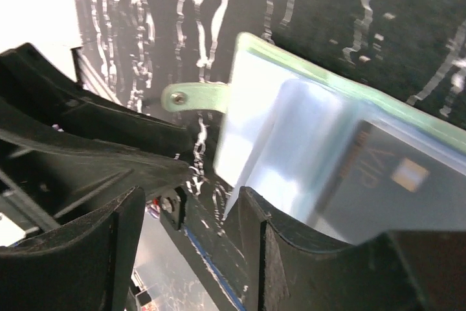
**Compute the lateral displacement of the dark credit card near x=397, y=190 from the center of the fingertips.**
Should be 8.8 centimeters right.

